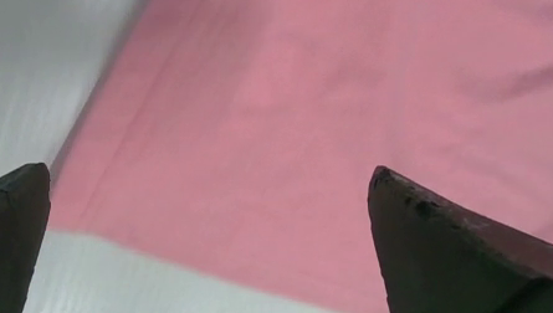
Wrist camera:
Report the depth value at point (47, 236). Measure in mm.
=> 210 mm.
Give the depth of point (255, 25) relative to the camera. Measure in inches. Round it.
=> 8 in.
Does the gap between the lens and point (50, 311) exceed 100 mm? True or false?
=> True.
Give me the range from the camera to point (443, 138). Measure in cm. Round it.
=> 27 cm.
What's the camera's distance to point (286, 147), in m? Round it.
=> 0.24 m.
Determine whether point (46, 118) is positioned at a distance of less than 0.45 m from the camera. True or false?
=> True.
